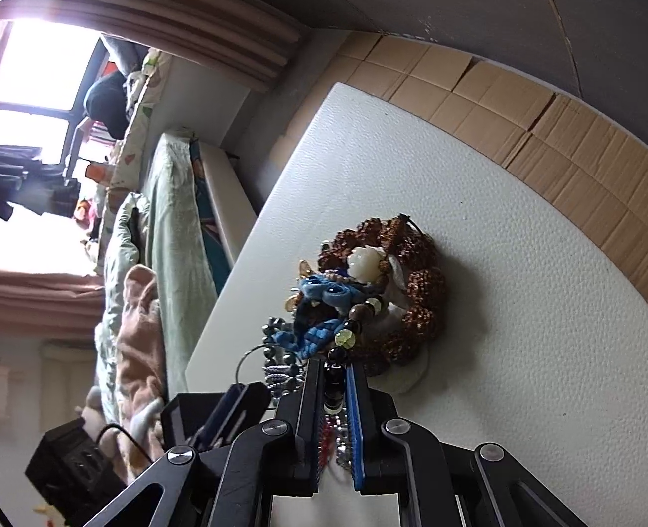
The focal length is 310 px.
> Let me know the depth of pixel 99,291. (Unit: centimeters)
Around 166.8 centimeters.
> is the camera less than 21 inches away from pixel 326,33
No
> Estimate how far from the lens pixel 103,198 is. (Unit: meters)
Close to 1.834 meters.
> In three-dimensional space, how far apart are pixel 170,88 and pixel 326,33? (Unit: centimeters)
roughly 81.2 centimeters
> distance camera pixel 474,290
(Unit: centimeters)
Around 12.7 centimeters.
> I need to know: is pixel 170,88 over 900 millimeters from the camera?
Yes
